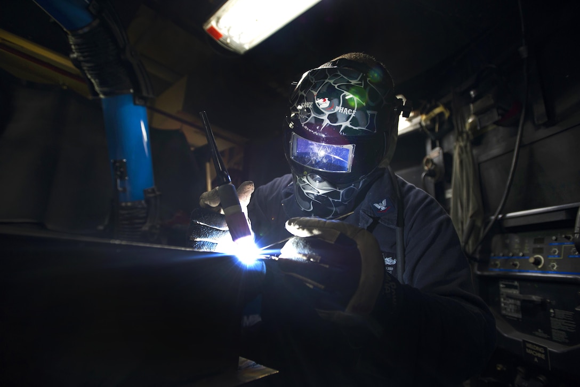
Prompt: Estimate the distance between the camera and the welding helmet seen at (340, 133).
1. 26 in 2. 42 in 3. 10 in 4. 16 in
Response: 1. 26 in

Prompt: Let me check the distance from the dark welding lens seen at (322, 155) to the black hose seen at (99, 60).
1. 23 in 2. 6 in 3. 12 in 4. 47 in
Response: 1. 23 in

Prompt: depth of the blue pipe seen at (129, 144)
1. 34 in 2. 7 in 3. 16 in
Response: 1. 34 in

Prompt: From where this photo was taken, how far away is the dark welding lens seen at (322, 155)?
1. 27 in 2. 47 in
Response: 1. 27 in

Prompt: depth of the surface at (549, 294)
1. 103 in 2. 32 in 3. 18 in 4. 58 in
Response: 2. 32 in

